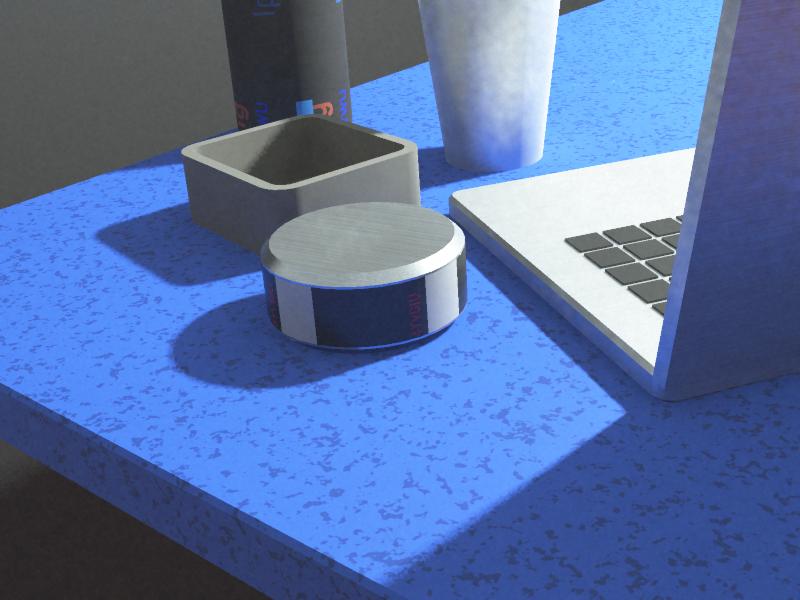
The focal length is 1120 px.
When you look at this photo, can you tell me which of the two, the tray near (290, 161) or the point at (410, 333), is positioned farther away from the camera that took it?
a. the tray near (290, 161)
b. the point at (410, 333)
a
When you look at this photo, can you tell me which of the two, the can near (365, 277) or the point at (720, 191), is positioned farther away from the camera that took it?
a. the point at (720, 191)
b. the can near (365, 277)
b
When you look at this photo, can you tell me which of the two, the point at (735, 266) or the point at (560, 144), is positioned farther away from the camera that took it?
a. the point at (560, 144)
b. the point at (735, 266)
a
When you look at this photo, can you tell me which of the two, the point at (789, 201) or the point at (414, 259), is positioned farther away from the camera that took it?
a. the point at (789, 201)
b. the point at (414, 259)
b
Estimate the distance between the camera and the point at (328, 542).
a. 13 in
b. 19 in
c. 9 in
a
